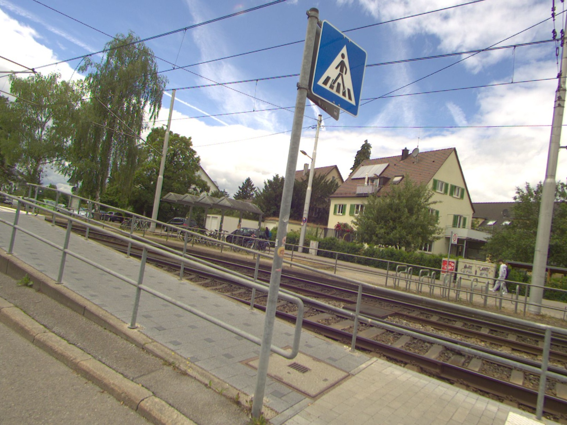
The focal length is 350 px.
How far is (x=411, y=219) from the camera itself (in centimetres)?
2526

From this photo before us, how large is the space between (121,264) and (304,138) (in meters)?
5.57

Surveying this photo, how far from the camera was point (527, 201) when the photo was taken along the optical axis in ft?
79.8

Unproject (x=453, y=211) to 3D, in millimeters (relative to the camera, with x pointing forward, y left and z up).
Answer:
(34609, -17134, 105)

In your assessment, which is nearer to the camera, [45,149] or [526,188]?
[526,188]

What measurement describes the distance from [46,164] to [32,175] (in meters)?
1.77

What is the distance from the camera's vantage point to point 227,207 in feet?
63.5

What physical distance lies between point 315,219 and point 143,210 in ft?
80.8

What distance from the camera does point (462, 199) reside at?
3533 cm

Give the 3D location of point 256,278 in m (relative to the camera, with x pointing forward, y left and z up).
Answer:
(11.28, 0.86, -2.05)

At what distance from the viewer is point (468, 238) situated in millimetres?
32154

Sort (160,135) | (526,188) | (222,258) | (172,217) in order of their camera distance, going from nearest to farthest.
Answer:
(222,258)
(526,188)
(160,135)
(172,217)

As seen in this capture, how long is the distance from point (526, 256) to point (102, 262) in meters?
26.5

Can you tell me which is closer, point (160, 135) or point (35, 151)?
point (35, 151)

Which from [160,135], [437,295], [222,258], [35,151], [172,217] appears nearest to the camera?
[437,295]

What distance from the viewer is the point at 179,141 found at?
48154mm

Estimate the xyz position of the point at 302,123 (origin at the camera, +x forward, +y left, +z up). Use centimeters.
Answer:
(269, -15, 65)

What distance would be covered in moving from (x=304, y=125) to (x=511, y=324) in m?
8.89

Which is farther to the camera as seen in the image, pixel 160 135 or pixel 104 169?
pixel 160 135

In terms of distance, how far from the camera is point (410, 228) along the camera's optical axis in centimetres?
2695

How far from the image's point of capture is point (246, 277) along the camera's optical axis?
1156cm

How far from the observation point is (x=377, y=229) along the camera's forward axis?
26.0m

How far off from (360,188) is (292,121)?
3624cm
